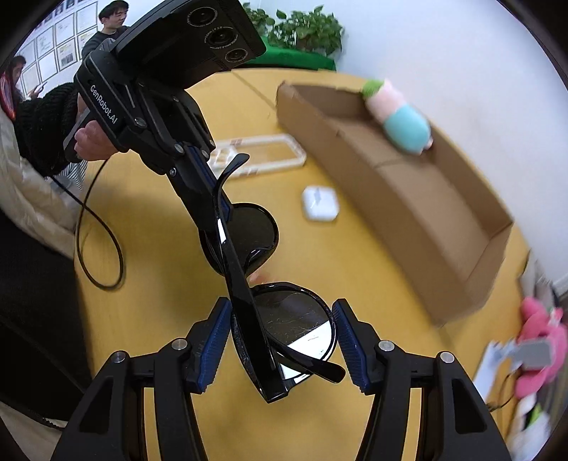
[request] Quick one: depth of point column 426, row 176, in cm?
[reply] 37.2 centimetres
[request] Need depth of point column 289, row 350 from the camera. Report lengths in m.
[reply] 0.092 metres
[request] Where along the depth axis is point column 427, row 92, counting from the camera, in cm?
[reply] 65.0 centimetres
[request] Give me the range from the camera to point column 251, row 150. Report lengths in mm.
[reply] 309 millimetres
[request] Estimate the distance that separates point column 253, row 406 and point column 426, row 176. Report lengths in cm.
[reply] 47.5 centimetres
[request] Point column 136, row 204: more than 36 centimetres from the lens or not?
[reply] no
